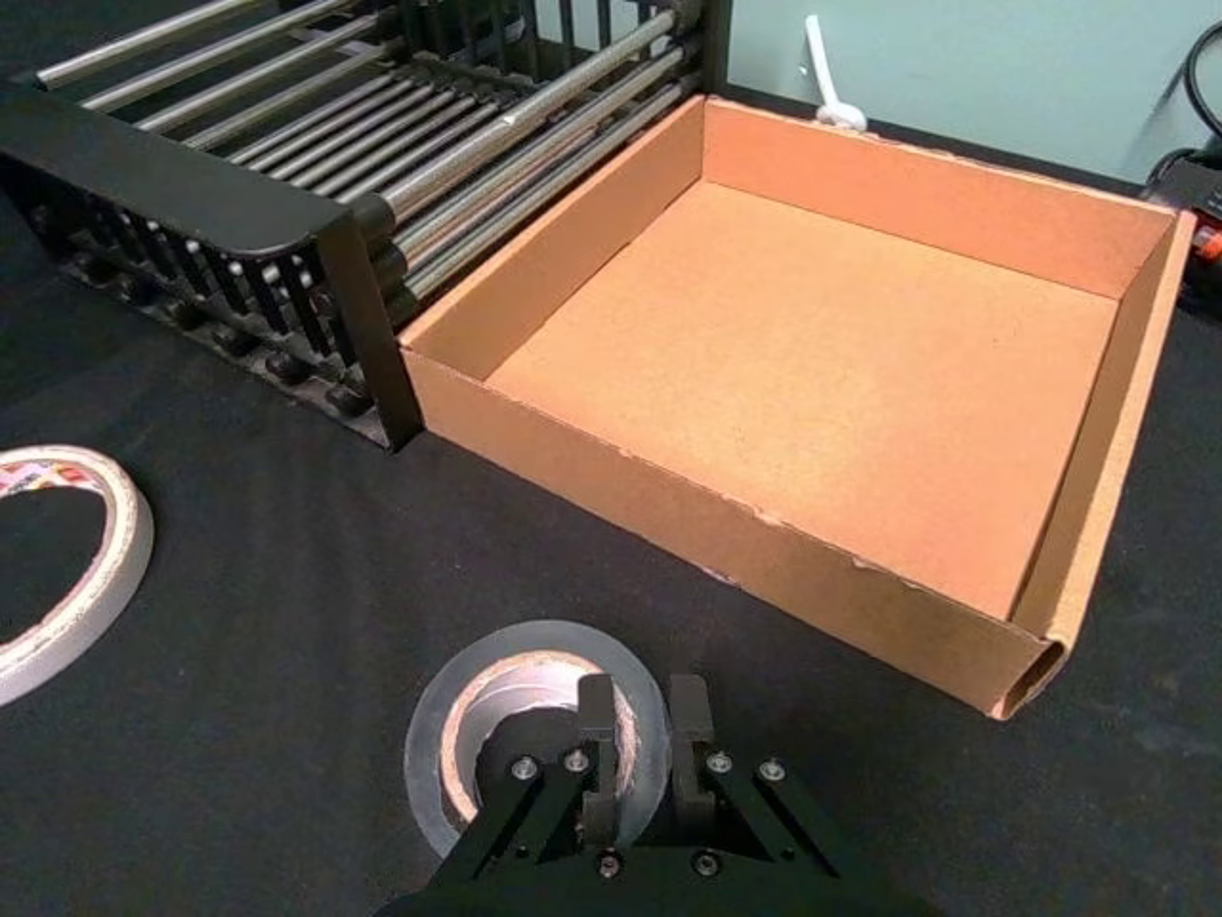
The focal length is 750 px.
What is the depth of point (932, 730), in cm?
18.9
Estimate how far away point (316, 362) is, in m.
0.26
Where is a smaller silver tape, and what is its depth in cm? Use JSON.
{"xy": [52, 644], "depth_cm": 20.6}
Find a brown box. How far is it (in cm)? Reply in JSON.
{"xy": [837, 363], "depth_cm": 28.0}
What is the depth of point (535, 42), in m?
0.39
